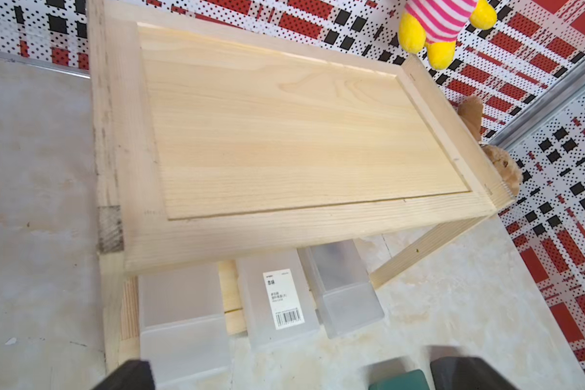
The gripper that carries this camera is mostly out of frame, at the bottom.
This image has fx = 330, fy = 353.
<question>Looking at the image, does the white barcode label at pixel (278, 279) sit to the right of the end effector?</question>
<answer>No</answer>
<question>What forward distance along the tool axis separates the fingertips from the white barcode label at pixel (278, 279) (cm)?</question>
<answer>20.9cm</answer>
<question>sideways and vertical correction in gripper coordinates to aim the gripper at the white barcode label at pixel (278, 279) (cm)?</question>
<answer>Left by 2.4cm / down by 15.0cm</answer>
